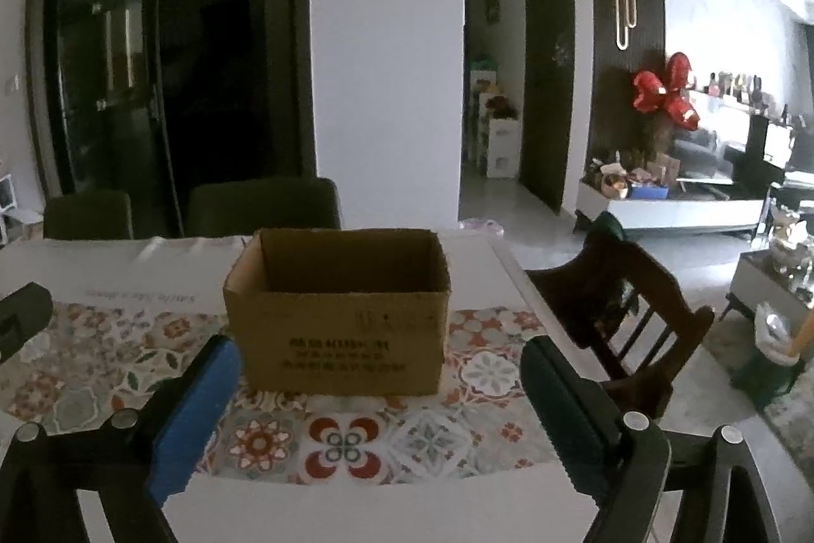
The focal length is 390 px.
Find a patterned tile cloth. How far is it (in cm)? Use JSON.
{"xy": [96, 363], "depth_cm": 43.0}
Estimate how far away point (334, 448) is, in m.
0.361
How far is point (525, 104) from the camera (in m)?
3.341
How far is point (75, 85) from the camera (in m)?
1.413
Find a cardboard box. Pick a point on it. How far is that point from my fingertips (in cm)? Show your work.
Where the fingertips would meet: at (383, 334), depth: about 12.9 cm
Cardboard box: at (327, 312), depth: about 36.3 cm
Forward = object depth - fingertip depth = 36.3 - 12.9 = 23.4 cm
Right of the fingertips: about -5.2 cm
Down from the fingertips: about 4.5 cm
Straight-line distance = sqrt(forward^2 + right^2 + down^2) = sqrt(23.4^2 + (-5.2)^2 + 4.5^2) = 24.4 cm
